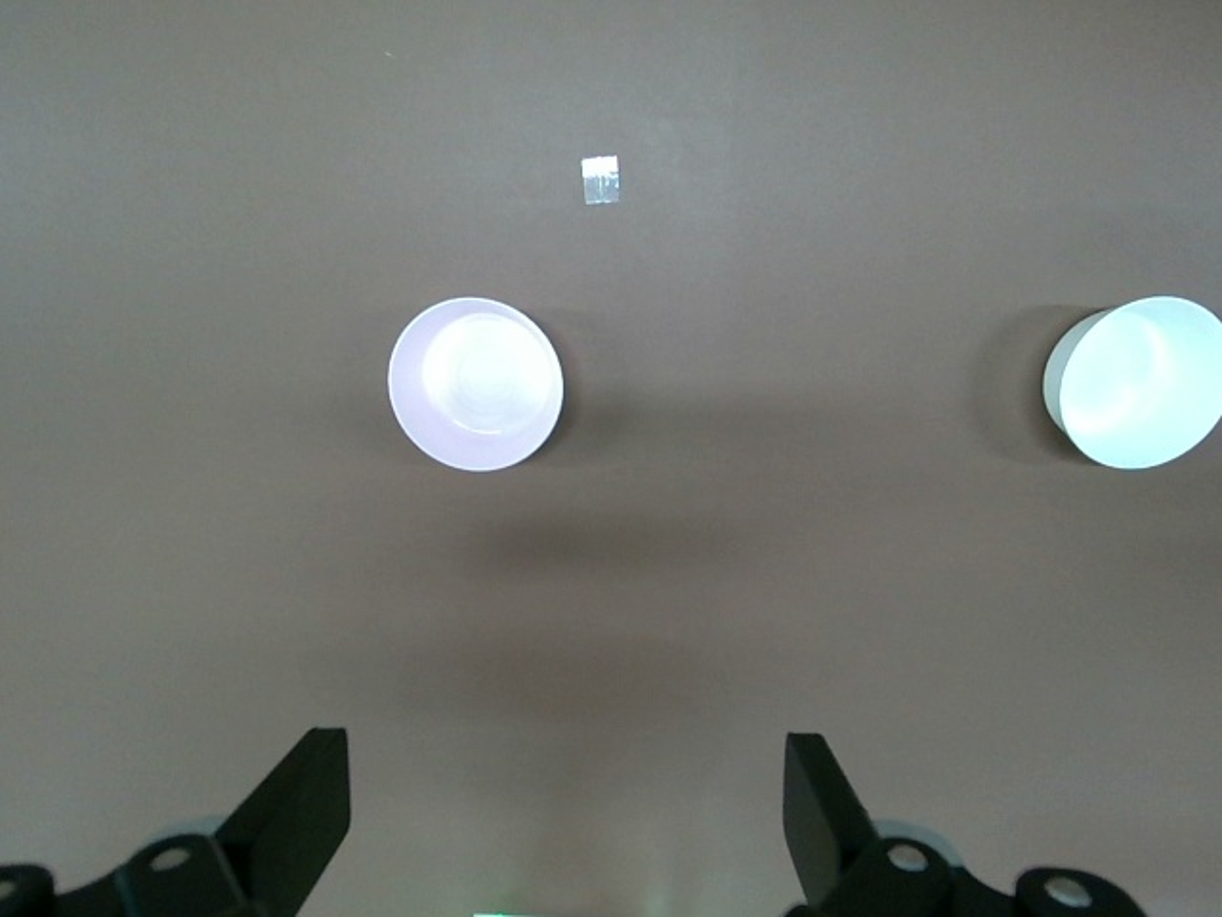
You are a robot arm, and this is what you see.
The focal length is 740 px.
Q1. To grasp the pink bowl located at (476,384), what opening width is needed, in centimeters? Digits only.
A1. 12

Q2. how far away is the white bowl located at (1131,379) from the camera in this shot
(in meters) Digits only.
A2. 0.53

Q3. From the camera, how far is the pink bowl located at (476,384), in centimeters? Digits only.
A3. 55

